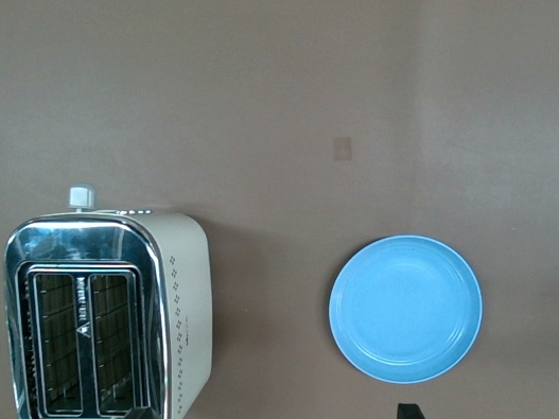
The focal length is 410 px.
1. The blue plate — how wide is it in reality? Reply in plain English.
My estimate is 7.9 in.
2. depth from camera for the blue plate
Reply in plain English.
Roughly 21.6 in.
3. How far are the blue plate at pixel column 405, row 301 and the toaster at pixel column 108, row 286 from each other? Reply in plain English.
Close to 14.2 in.
